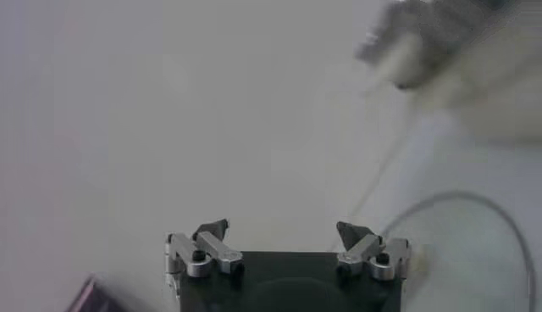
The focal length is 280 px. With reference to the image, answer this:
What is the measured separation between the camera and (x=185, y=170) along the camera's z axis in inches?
27.31

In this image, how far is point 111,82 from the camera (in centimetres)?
70.3

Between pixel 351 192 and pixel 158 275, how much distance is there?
0.519 m

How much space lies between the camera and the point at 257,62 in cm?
68.8

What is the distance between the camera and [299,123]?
683 millimetres

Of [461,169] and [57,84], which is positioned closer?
[461,169]

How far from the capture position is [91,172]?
2.309 feet

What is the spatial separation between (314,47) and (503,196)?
1.682 feet

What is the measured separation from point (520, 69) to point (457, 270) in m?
0.220

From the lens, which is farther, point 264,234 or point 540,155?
point 264,234

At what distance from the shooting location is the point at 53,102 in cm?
71.0

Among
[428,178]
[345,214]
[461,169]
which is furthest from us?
[345,214]

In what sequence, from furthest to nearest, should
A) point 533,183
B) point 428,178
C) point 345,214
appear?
1. point 345,214
2. point 428,178
3. point 533,183

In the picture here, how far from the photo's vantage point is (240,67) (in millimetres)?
690

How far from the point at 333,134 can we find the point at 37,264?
2.682 feet

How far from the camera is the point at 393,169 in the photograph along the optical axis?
0.580 meters

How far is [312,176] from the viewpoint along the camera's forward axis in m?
0.682

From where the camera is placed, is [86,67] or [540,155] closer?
[540,155]

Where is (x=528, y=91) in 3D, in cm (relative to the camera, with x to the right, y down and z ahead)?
(24.8, -6.7, 26.7)

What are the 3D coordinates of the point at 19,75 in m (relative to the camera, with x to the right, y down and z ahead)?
(-0.650, -0.218, 0.715)

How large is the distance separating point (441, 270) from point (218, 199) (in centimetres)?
49.0

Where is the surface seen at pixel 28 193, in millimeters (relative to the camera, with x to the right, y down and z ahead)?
(-623, 85, 710)

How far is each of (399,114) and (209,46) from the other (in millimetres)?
493
